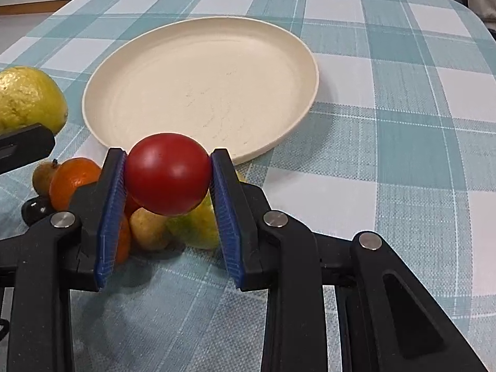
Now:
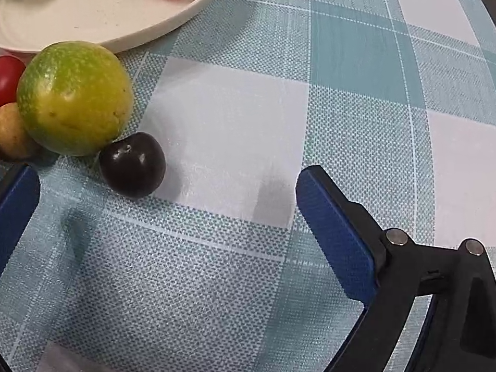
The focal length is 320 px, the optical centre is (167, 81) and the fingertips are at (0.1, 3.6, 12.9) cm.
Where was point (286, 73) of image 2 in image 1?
[359, 175]
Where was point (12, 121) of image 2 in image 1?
[153, 222]
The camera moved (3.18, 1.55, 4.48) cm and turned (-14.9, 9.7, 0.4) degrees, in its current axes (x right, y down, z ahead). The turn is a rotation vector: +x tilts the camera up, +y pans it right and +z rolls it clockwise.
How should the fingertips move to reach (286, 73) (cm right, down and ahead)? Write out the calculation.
Match in image 1: (359, 175)
Lens distortion: too large to triangulate
Estimated depth ~ 15.9 cm
Right of the camera ~ 6.2 cm
Down from the camera ~ -0.4 cm
Offset = (right, down, depth) - fingertips = (6.2, -0.4, 15.9) - (0.1, 3.6, 12.9) = (6.1, -4.0, 3.0) cm
If I closed now, would that point be between the fingertips? no
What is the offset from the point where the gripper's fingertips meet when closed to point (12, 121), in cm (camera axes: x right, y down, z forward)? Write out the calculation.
Match in image 1: (153, 222)
Lens distortion: too large to triangulate
Estimated depth ~ 12.8 cm
Right of the camera ~ -6.8 cm
Down from the camera ~ 1.7 cm
Offset = (right, down, depth) - fingertips = (-6.8, 1.7, 12.8) - (0.1, 3.6, 12.9) = (-6.9, -1.9, -0.1) cm
If I closed now, would that point be between the fingertips? no
